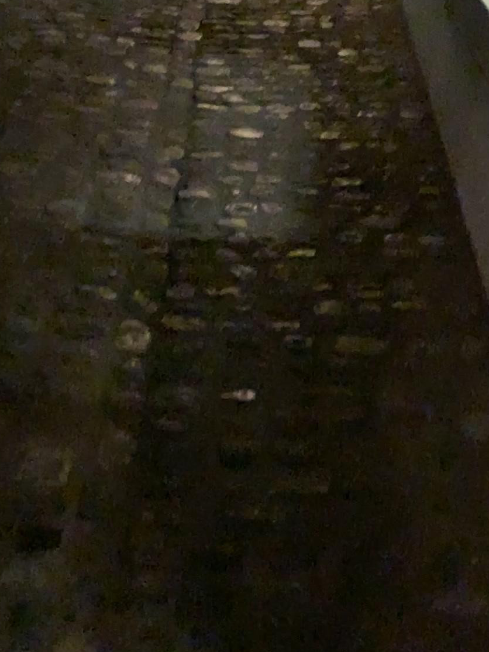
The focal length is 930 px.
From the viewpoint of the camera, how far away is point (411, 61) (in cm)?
343

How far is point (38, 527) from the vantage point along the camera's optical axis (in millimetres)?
1605

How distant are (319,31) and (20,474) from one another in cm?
260

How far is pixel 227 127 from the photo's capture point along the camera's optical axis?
2923mm

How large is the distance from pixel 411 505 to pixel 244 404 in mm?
397

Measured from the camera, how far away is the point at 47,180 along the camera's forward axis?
2.57m

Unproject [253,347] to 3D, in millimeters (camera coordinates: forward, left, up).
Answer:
(2025, -20, -46)

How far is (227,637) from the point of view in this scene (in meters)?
1.44

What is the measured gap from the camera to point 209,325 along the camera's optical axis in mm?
2087

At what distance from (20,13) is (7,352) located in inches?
86.1

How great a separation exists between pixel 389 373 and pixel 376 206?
0.71 meters

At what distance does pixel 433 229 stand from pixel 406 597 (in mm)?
1183

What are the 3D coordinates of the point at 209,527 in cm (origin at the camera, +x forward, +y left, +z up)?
(161, 6, -35)

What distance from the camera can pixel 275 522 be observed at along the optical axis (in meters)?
1.62

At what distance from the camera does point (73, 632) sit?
4.69ft

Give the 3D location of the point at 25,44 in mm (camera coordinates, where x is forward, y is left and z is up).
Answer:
(3393, 805, 1034)

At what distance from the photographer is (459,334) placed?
2062mm

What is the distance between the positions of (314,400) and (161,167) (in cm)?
107
